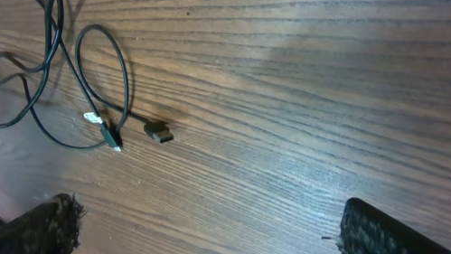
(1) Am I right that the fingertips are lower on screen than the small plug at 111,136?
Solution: yes
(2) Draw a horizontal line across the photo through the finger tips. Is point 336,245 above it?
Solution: no
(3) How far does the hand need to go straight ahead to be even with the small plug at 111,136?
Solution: 16.7 centimetres
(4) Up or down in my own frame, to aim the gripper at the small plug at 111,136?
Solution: down
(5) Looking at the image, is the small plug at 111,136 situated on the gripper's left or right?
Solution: left
